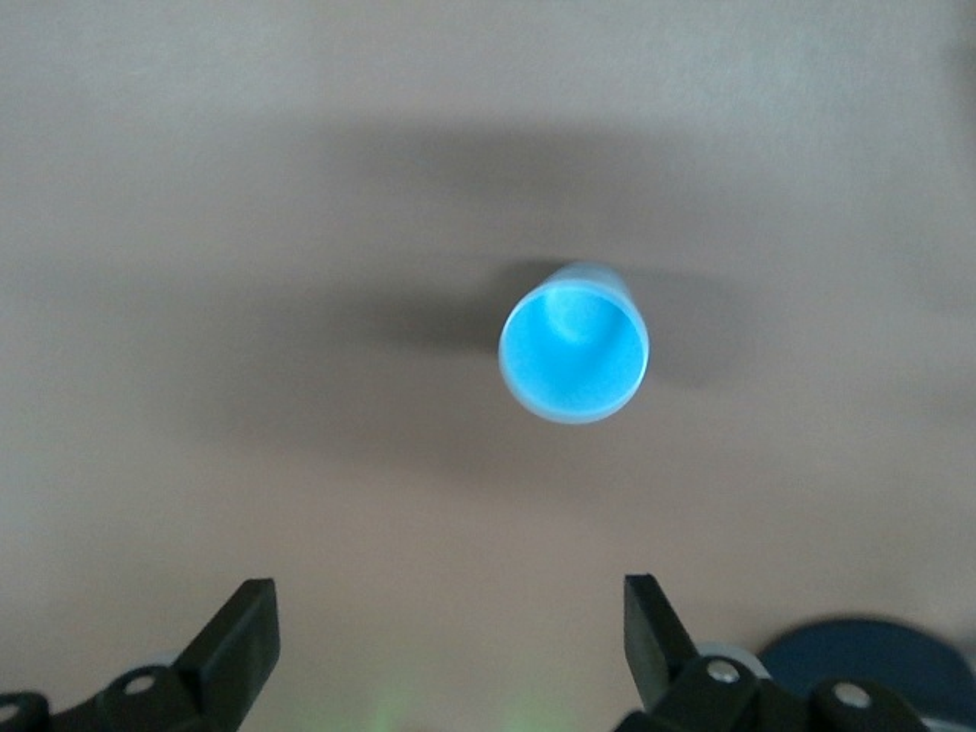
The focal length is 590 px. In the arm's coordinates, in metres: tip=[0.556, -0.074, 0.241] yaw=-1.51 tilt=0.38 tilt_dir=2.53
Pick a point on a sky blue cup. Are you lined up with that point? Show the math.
Sky blue cup: pixel (574, 346)
Where the gripper would land: (561, 312)
Error right in the picture: about 0.010 m
Error up in the picture: about -0.023 m
Picture right, in the arm's axes = (cos(yaw), sin(yaw)) = (cos(-1.51), sin(-1.51)) = (0.061, -0.998)
Picture up, in the arm's axes = (-sin(yaw), cos(yaw)) = (0.998, 0.061)
Move = error right * picture right + error up * picture up = 0.010 * (0.061, -0.998) + (-0.023) * (0.998, 0.061) = (-0.022, -0.011) m
Target = tip + move = (0.556, -0.074) + (-0.022, -0.011) = (0.534, -0.085) m
Length of the move = sqrt((-0.022)^2 + (-0.011)^2) = 0.025 m
Lined up (within 0.02 m)? 0.025 >= 0.02, so no
